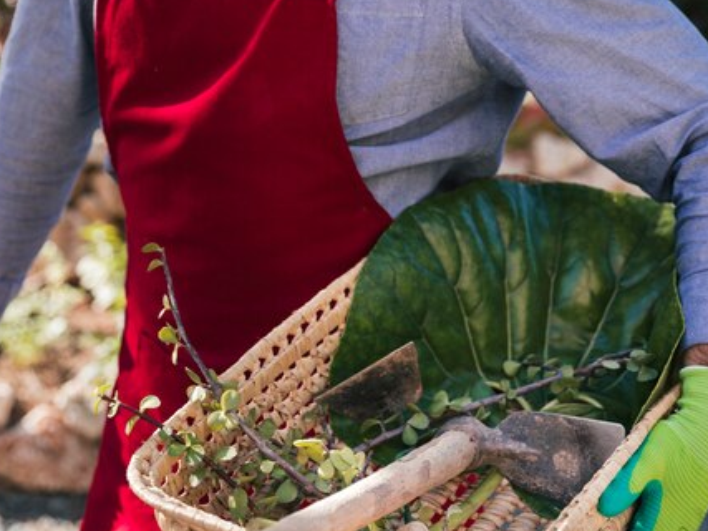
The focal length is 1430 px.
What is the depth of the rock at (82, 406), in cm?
373.8
